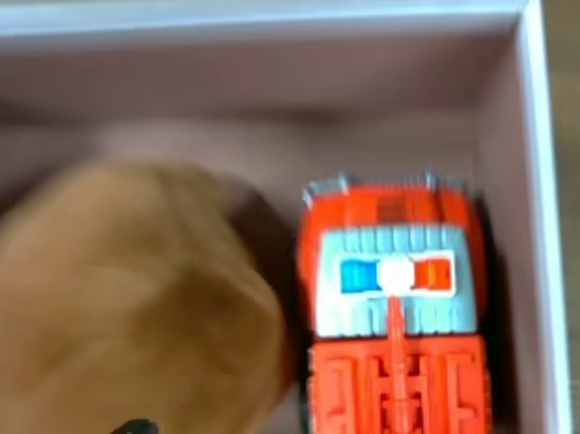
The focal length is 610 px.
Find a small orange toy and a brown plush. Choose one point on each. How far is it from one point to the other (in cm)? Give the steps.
Small orange toy: at (392, 248), depth ≈ 15.7 cm
Brown plush: at (114, 326), depth ≈ 13.8 cm
Offset across the image ≈ 6.7 cm
Depth offset = 15.7 − 13.8 = 1.9 cm
Straight-line distance = √(offset across the image² + depth offset²) = √(6.7² + 1.9²) = 7.0 cm
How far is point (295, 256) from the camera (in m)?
0.222
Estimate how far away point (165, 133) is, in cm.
22.6
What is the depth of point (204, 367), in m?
0.144
